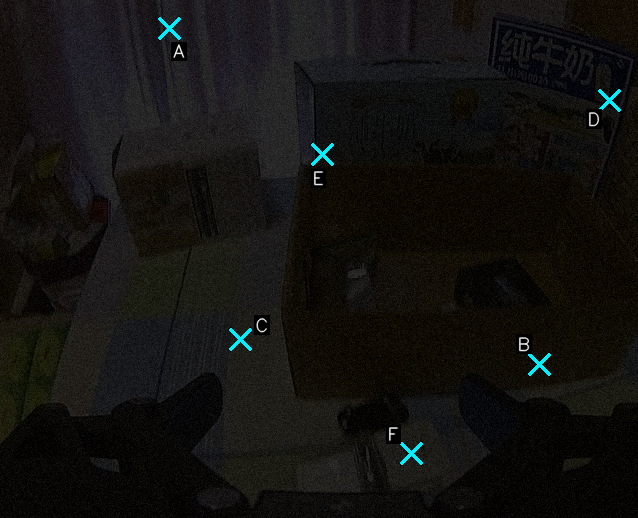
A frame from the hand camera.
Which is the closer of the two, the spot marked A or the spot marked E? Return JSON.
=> {"result": "spot marked E"}
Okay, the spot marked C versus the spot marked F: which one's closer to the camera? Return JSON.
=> {"result": "spot marked F"}
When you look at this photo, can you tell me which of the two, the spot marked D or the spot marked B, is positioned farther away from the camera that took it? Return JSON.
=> {"result": "spot marked D"}
